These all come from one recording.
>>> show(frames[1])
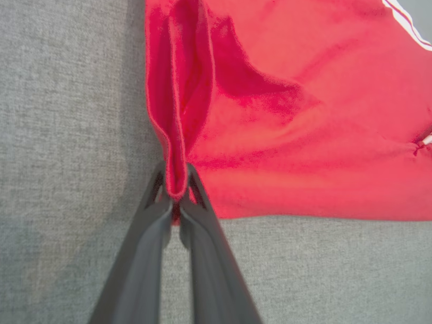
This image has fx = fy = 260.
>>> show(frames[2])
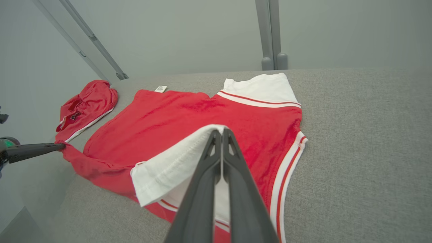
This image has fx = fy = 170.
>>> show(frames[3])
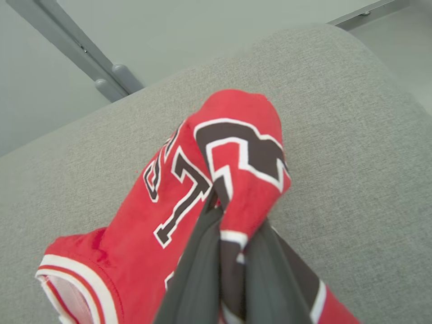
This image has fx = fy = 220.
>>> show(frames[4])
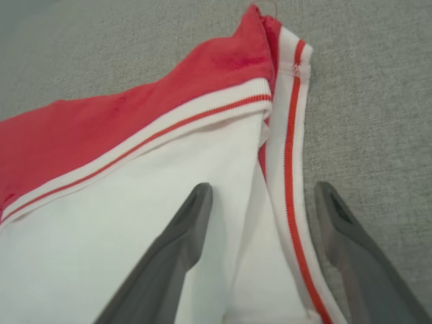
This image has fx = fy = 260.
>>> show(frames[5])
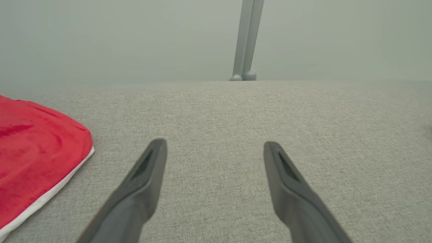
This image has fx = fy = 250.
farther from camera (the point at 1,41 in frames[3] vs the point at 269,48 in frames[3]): The point at 1,41 in frames[3].
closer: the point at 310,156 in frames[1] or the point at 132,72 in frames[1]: The point at 132,72 in frames[1].
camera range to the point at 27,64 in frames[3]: 21 inches.
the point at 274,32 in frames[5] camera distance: 28 inches.
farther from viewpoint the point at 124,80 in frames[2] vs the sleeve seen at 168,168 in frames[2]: The point at 124,80 in frames[2].
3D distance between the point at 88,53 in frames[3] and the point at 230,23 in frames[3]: 15 inches.
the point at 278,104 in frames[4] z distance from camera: 5 inches.
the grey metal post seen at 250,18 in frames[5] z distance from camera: 26 inches.
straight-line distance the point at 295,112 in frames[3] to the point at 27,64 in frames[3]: 25 inches.
